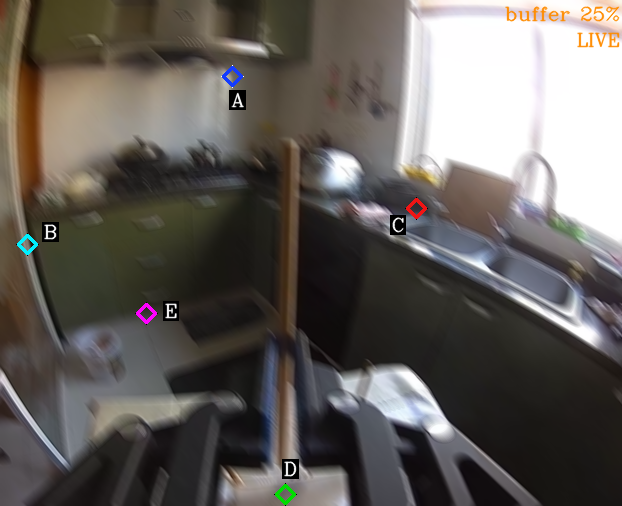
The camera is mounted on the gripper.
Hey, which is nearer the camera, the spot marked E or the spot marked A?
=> The spot marked E.
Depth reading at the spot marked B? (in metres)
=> 0.95 m.
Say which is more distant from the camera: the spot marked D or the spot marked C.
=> The spot marked C.
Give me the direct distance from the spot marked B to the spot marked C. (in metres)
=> 1.91 m.
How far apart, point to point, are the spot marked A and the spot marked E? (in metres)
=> 1.73 m.
